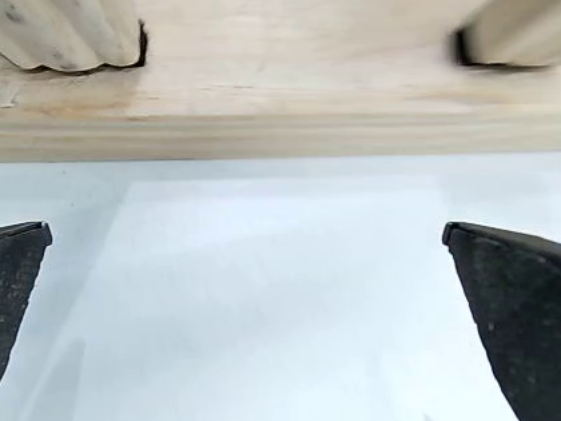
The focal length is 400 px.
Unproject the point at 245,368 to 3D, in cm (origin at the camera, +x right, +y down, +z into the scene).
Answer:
(-1.1, 4.7, 12.1)

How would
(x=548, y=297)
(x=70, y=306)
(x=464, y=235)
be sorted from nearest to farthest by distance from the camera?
1. (x=548, y=297)
2. (x=464, y=235)
3. (x=70, y=306)

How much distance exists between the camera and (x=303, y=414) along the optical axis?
0.119m

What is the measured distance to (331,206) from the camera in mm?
137

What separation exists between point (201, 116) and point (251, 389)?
3.20 inches

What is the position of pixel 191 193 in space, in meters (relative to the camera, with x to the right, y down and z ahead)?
(-0.029, -0.006, 0.132)

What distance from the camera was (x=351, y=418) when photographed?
12.0 cm

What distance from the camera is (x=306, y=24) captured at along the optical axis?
13.2 cm

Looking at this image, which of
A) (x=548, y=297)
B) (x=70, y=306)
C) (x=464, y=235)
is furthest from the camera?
(x=70, y=306)

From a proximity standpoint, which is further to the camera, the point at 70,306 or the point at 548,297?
the point at 70,306

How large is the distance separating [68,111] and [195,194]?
0.145ft

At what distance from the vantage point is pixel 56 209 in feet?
0.410

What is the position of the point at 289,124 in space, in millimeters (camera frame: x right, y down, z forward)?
(3, -27, 126)

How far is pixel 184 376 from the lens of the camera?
118mm

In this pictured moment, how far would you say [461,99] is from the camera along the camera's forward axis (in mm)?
128

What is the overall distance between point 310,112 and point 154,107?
46mm

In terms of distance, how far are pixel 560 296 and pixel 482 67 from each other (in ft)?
0.299

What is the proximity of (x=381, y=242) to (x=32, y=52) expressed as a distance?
0.377 ft

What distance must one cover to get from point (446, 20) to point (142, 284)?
13.0cm

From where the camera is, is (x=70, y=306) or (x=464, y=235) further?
(x=70, y=306)

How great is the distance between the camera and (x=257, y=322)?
4.91 inches

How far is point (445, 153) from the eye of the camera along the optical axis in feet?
0.485
